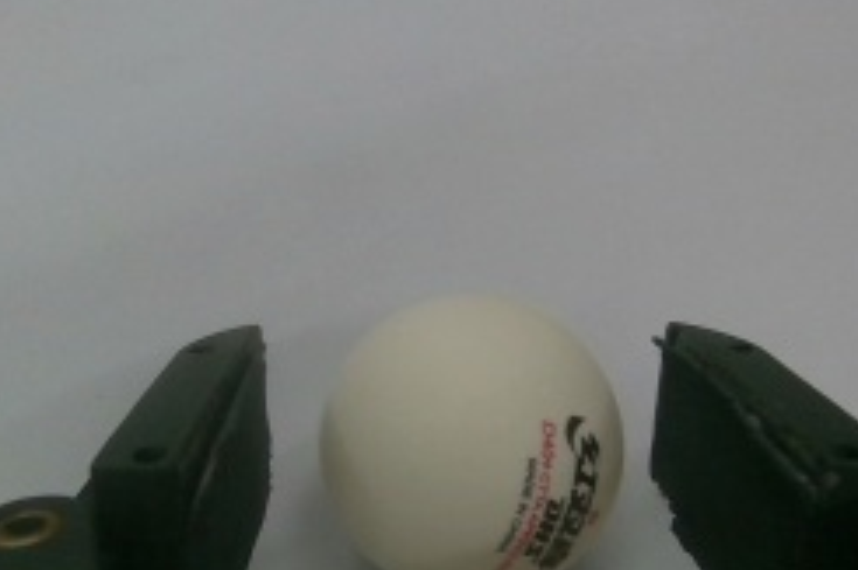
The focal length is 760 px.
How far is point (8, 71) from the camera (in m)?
0.165
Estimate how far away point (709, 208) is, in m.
0.153
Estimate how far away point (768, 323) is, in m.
0.139
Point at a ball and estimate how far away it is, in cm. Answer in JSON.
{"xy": [471, 442], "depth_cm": 8.5}
